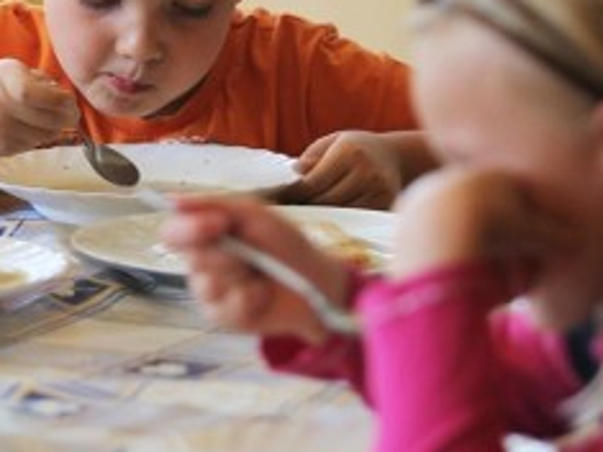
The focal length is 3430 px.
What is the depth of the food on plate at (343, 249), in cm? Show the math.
Opposite edges: (301, 224), (385, 264)
True span across the line of sight ≈ 6.3 cm
Span in pixels = √((385 − 301)² + (264 − 224)²) = 93 px
Depth = focal length × true span ÷ span in pixels = 3430 × 6.3 ÷ 93 = 232.4 cm
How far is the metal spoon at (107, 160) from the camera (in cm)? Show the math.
Opposite edges: (81, 146), (140, 180)
True span across the line of sight ≈ 5.2 cm
Span in pixels = √((140 − 81)² + (180 − 146)²) = 68 px
Depth = focal length × true span ÷ span in pixels = 3430 × 5.2 ÷ 68 = 262.3 cm
